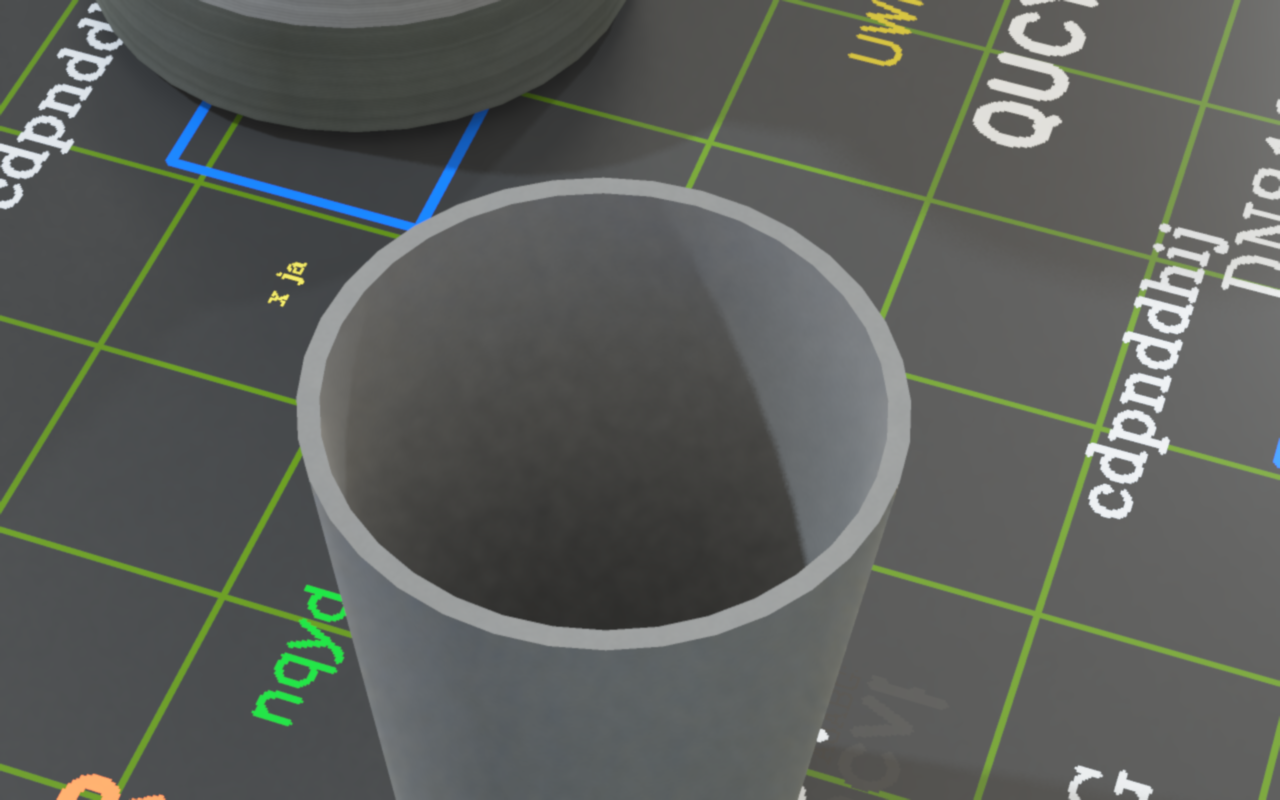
Estimate how far from the lens the cup seen at (601, 491) is. Answer in mm.
=> roughly 476 mm
Estimate how far from the lens point (374, 629) is. Answer in mm.
=> roughly 410 mm
Estimate how far from the lens point (553, 16) is. Answer in mm.
=> roughly 594 mm
